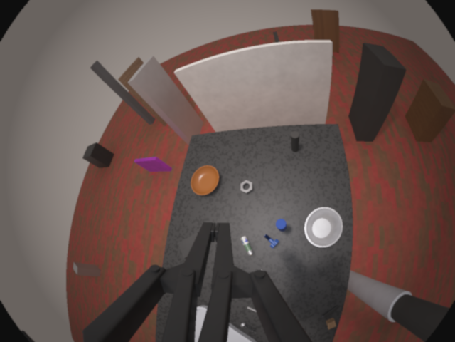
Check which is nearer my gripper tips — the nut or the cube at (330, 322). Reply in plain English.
closer: the nut
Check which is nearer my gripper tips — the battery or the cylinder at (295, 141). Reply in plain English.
closer: the battery
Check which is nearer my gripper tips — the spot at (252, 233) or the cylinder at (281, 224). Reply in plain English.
closer: the cylinder at (281, 224)
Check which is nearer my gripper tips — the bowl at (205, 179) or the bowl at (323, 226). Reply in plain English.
closer: the bowl at (323, 226)
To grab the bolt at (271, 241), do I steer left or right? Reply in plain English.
Easy: right.
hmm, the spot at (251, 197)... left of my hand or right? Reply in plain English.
Right.
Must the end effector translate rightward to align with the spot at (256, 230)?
Yes.
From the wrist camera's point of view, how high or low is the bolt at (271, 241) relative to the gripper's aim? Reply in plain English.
Target offset 5.7 inches down.
